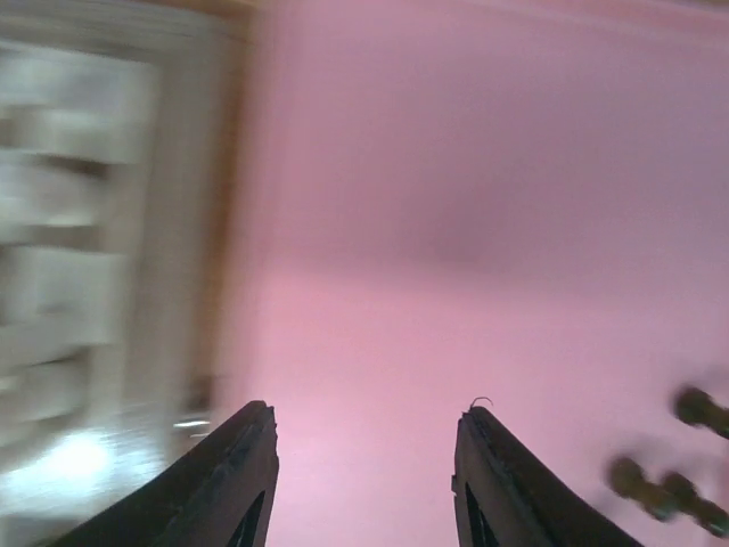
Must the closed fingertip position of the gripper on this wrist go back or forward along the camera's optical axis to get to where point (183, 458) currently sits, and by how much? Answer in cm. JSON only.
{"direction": "back", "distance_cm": 3.1}

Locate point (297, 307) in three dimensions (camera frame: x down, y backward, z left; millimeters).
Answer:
(14, -177, 27)

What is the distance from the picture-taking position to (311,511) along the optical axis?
18.3cm

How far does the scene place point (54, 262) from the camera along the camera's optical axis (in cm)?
14.7

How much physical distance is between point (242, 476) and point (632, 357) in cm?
18.1

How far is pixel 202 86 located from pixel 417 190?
8.8cm

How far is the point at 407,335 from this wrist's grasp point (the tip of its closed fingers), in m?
0.09

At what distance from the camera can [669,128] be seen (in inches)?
7.35

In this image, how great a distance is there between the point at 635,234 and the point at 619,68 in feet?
0.23

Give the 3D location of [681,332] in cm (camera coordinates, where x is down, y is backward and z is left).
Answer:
(2.6, -19.3, -13.8)

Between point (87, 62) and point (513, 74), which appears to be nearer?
point (87, 62)

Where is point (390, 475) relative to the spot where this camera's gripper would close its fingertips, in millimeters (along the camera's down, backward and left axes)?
(51, -90, -9)

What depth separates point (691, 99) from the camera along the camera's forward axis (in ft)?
0.61

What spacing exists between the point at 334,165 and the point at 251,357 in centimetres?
8.2

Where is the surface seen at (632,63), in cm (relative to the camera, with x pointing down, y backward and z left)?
(-8.7, -18.3, -11.1)

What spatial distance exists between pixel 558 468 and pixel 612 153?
0.14 meters

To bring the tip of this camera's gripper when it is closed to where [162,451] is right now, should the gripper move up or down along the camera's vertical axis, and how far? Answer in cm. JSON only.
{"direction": "down", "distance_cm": 3.1}

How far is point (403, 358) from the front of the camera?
0.598 feet

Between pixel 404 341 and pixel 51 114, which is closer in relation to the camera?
pixel 51 114

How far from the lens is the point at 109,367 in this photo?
0.15 metres

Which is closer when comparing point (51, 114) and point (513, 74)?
point (51, 114)

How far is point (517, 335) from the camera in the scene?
0.611ft

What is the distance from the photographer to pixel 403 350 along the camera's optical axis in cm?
18.2

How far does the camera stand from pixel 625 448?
19.3cm

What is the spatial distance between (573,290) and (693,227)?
6.0cm
